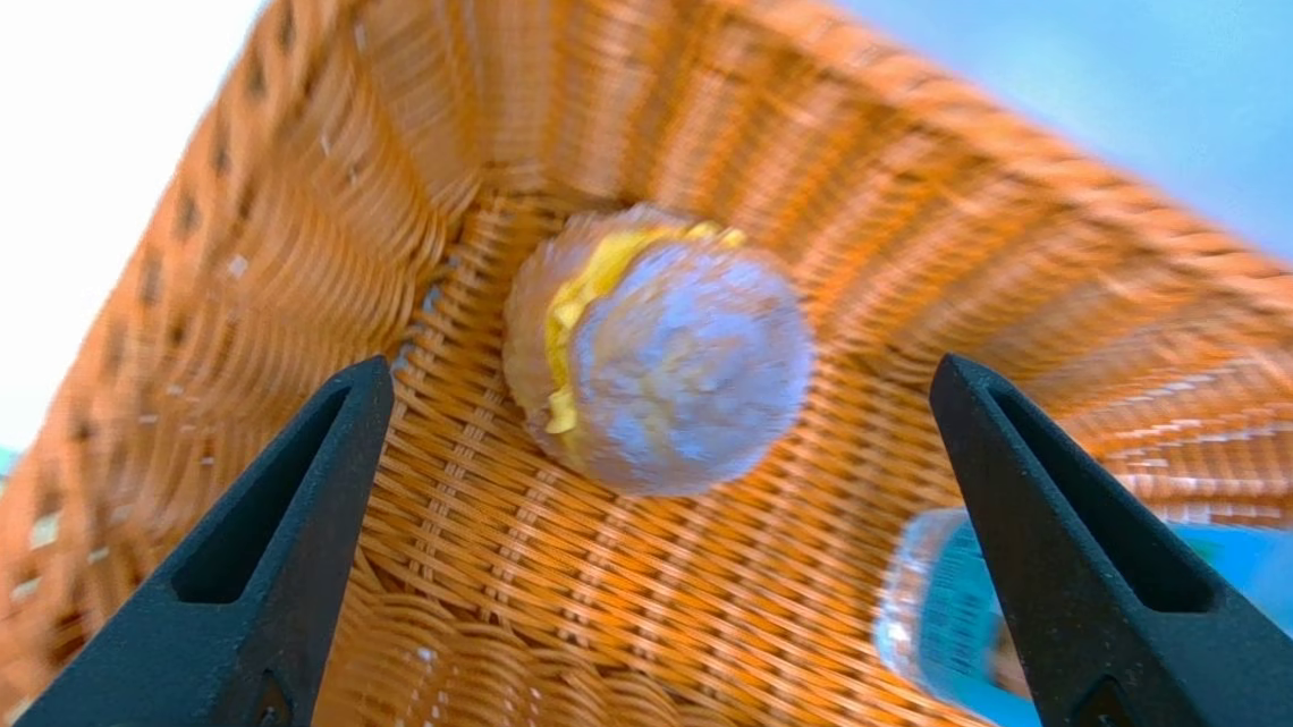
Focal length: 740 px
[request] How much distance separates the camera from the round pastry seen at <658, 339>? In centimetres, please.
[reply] About 15.7 cm
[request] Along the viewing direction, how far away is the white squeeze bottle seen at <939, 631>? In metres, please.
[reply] About 0.195 m
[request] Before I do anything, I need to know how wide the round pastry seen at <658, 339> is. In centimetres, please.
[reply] About 7.3 cm
